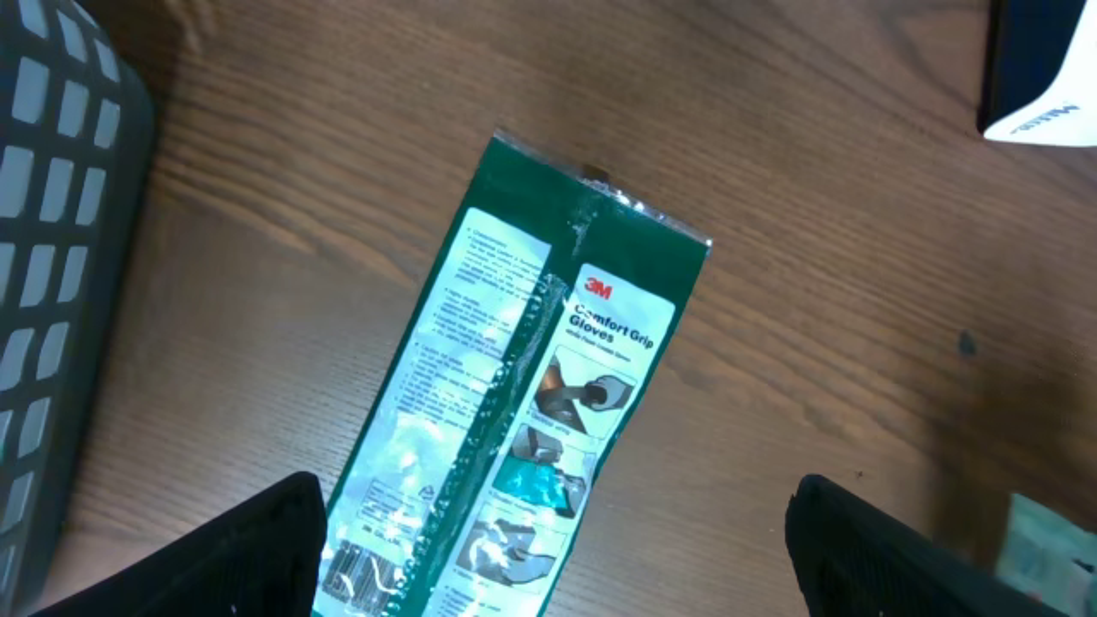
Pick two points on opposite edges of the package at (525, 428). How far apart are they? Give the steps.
Real span ≈ 12.8 cm
Endpoints: (392, 368), (602, 464)
Span in the image = sqrt((602 - 392)^2 + (464 - 368)^2) = 231 px
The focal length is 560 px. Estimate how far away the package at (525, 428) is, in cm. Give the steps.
Depth = focal length * real span / span in the image = 560 * 12.8 / 231 = 31.0 cm
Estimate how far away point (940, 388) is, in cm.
34.1
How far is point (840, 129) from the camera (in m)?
0.328
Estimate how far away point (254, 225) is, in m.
0.306
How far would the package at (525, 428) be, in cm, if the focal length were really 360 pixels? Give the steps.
Depth = focal length * real span / span in the image = 360 * 12.8 / 231 = 19.9 cm
